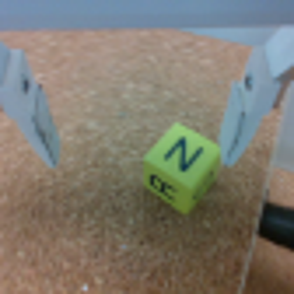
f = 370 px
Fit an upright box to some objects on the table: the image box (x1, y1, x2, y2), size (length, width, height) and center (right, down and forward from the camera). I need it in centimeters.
yellow-green letter cube: [144, 122, 220, 214]; [3.5, 3.4, 3.5]; [2.2, 1.5, 22.7] cm

